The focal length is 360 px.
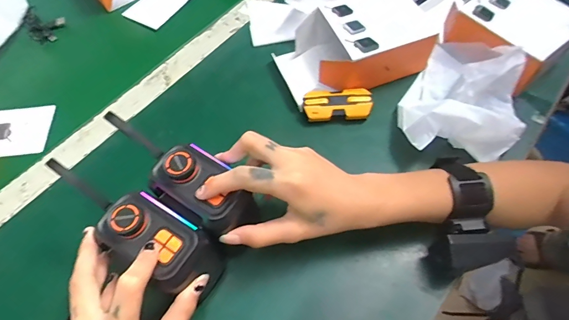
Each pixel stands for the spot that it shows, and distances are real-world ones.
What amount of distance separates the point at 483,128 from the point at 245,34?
13.09 inches

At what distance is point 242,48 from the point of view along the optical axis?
0.50m

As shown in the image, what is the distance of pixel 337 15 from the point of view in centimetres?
43.0

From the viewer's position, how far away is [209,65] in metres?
0.49

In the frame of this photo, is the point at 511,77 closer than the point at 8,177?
Yes

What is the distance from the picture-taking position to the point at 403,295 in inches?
13.13

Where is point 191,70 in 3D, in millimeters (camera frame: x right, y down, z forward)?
(-125, -121, 482)

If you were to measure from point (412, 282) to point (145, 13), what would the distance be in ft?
1.70

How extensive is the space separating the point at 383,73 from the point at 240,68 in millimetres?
188

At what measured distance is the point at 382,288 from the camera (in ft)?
1.11

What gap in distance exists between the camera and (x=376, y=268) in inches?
13.51

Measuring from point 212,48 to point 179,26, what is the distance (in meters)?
0.22

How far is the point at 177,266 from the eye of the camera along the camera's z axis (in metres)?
0.26

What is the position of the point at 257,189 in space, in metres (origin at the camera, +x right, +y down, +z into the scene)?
(-0.020, 0.022, 0.267)

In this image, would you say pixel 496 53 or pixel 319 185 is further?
pixel 496 53

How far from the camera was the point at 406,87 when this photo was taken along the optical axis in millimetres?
443

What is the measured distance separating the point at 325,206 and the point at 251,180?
6.3 cm

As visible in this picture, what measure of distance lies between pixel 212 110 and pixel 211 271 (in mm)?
202

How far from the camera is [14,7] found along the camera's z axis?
1.691 ft

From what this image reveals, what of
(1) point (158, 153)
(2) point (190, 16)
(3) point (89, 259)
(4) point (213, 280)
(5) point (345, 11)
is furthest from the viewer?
(2) point (190, 16)

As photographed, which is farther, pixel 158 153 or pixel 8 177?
pixel 8 177

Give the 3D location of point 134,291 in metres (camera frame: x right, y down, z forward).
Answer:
(-0.094, 0.083, 0.224)

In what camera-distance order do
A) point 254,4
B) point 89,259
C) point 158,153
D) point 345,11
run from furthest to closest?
point 254,4, point 345,11, point 158,153, point 89,259
